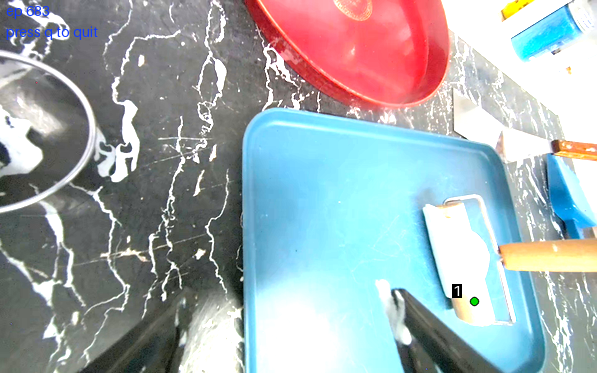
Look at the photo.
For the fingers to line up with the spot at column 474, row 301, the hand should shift 6.9 inches right.
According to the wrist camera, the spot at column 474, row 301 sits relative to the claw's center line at 3.9 inches down.
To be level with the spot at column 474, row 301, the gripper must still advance 2.7 inches.
